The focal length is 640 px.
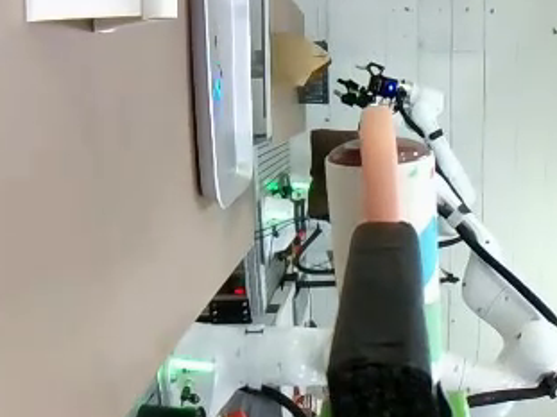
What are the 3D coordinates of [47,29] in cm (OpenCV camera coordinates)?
(-17.4, -13.4, 45.2)

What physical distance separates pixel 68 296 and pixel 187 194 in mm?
357

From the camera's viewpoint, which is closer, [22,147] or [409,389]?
[409,389]

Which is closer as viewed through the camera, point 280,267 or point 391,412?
point 391,412

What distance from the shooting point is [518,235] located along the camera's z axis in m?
4.23

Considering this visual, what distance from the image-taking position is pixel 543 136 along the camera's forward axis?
4.09 metres

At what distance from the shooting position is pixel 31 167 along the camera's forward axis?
43.6cm

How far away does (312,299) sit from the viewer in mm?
3284

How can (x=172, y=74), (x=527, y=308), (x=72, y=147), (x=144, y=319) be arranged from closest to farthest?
(x=72, y=147) → (x=144, y=319) → (x=172, y=74) → (x=527, y=308)

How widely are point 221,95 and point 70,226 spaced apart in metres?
0.56

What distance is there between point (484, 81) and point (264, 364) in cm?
350.2

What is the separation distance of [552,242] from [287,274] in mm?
2256

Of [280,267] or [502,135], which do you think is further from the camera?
[502,135]

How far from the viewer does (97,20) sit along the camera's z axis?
534 millimetres

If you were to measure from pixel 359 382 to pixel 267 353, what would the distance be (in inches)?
41.86

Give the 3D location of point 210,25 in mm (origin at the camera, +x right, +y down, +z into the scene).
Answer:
(-107, -276, 954)

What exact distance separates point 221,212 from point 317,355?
0.34 meters

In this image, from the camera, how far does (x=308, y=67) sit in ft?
7.60

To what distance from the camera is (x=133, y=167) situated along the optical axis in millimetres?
639

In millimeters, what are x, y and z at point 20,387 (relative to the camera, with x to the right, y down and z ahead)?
(-178, 116, 405)

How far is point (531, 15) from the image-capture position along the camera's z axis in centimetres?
399.7

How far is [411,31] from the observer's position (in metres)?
4.21

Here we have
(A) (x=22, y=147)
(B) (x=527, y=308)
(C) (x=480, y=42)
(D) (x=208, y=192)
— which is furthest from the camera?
(C) (x=480, y=42)
